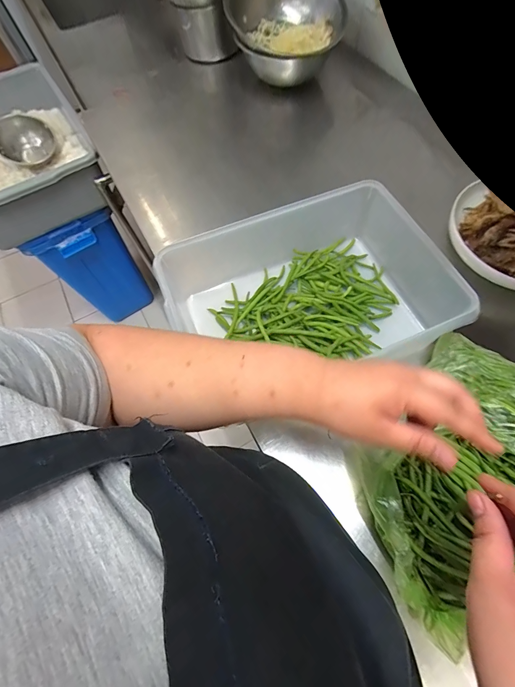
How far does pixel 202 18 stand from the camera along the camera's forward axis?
0.792m

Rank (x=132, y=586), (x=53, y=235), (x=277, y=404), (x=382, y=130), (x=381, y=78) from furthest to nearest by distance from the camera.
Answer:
(x=53, y=235) → (x=382, y=130) → (x=381, y=78) → (x=277, y=404) → (x=132, y=586)

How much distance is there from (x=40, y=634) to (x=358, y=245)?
57.2 cm

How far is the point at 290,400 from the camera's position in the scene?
266mm

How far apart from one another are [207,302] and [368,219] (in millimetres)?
298

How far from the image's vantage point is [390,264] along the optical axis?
519mm

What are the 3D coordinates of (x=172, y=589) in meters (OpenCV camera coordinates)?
(-0.034, 0.100, 0.131)

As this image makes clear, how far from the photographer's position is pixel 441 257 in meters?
0.407

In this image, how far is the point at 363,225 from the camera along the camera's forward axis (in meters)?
0.534

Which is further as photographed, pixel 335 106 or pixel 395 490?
pixel 335 106

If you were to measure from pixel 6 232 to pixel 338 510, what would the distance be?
105.6 cm

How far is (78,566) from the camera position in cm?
12.7

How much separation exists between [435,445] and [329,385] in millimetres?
89

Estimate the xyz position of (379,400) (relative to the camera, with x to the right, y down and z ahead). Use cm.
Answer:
(9.2, 4.4, 23.7)

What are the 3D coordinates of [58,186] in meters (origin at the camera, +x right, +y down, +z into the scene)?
(-0.523, -0.412, 0.866)

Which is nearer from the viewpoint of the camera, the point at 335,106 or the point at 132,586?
the point at 132,586

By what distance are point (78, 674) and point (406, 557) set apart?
1.028 ft

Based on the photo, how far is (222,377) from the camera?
28.1 centimetres

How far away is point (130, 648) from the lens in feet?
0.396

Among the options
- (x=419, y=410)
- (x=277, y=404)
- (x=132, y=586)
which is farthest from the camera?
(x=277, y=404)

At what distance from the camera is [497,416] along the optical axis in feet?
1.055

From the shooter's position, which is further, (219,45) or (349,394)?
(219,45)

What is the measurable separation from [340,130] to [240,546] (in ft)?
3.400
